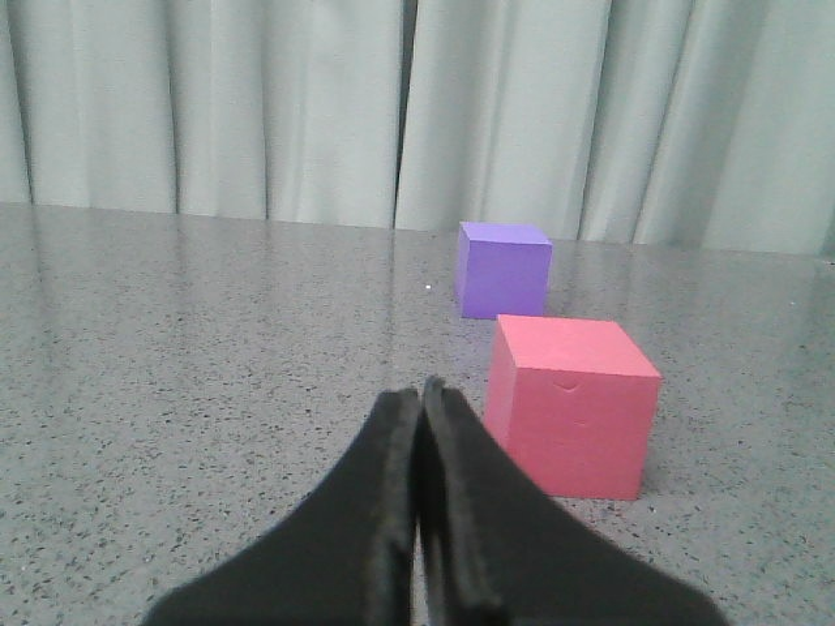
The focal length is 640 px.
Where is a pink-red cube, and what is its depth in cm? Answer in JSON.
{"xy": [572, 387], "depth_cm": 26.0}
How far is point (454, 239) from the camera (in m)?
0.706
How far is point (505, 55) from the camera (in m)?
0.674
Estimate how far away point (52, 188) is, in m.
0.708
